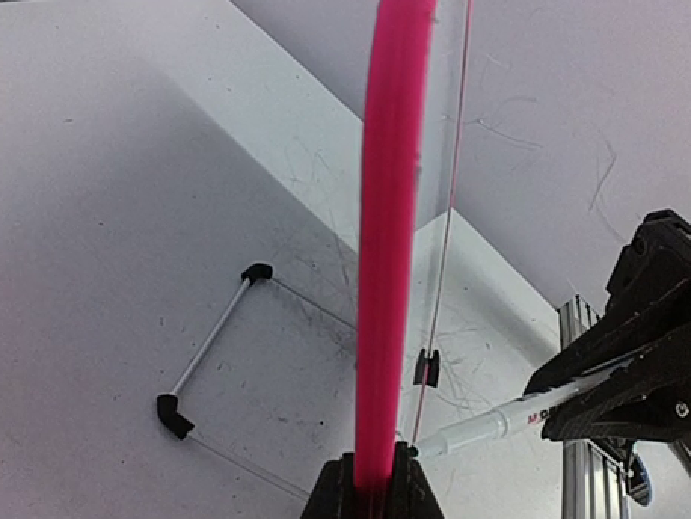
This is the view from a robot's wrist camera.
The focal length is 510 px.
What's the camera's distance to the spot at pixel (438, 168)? The spot at pixel (438, 168) is at a depth of 28.0 inches.
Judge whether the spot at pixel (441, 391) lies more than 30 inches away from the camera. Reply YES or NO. NO.
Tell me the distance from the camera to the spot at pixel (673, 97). The camera sees the spot at pixel (673, 97) at a depth of 22.1 inches.
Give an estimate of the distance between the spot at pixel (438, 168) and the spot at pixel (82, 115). The estimated distance from the spot at pixel (82, 115) to the spot at pixel (438, 168) is 19.4 inches.
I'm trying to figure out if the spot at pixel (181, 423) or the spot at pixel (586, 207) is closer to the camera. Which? Weighing the spot at pixel (181, 423) against the spot at pixel (586, 207) for camera distance, the nearer is the spot at pixel (181, 423).
